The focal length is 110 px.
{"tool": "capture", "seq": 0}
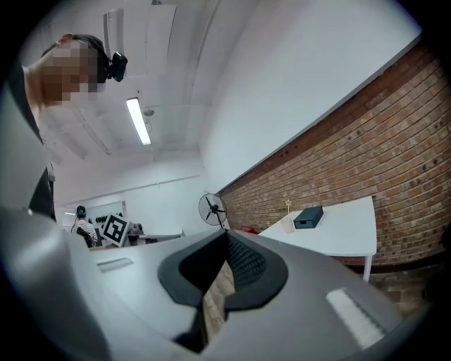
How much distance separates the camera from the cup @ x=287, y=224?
around 0.65 metres
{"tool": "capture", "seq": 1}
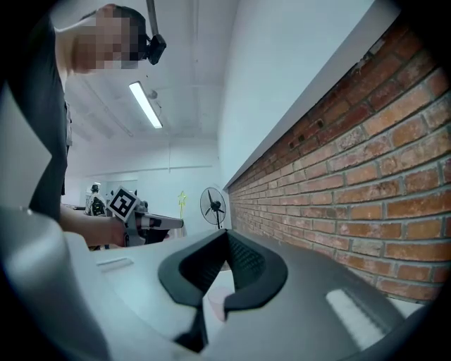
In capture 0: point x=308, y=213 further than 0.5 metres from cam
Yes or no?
yes
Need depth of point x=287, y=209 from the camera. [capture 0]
around 1.13 metres
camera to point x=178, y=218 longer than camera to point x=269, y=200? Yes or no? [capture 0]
yes
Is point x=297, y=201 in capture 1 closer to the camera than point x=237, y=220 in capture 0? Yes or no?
yes
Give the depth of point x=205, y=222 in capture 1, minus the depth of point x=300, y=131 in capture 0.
1.92 metres
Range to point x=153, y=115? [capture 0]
around 1.77 metres
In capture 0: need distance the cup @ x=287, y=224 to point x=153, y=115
around 2.78 metres
